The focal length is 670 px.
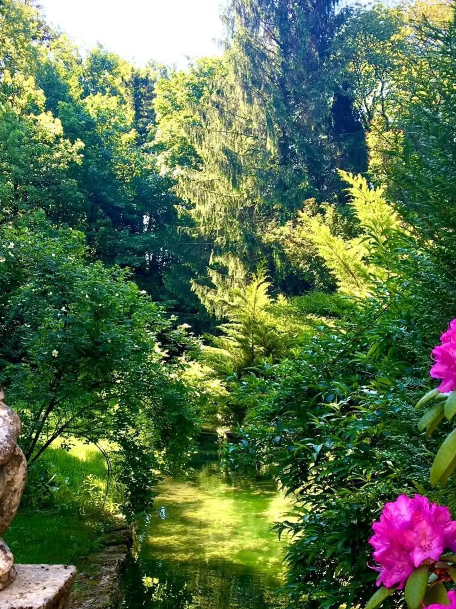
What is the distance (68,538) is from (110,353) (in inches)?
80.6

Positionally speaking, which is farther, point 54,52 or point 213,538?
point 54,52

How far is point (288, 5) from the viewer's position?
2085cm

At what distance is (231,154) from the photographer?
66.3 feet

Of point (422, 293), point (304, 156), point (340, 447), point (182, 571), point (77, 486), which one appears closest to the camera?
point (422, 293)

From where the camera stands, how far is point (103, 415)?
7.78 meters

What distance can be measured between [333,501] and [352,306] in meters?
1.76

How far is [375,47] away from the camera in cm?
1981

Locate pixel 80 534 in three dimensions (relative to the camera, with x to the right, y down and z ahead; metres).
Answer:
(-1.66, 2.58, 7.32)

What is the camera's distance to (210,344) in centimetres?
1740

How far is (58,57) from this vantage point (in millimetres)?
29447

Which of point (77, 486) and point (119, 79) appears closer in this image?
point (77, 486)

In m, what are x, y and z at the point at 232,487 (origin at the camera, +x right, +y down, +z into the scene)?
(0.08, 3.16, 11.37)

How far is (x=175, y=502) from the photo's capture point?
33.9 ft

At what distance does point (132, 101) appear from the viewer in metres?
31.2

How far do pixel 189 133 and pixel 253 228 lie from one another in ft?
11.9

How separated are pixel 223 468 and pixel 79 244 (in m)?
5.28

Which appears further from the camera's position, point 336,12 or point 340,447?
point 336,12

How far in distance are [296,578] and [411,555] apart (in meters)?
2.78

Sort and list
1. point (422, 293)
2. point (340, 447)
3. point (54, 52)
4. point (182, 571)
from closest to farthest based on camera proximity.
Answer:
1. point (422, 293)
2. point (340, 447)
3. point (182, 571)
4. point (54, 52)

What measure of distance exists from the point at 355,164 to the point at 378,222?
13.2 m

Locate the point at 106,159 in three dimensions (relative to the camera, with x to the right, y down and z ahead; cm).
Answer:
(-425, -502, 2407)

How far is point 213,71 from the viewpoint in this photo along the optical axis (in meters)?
24.9
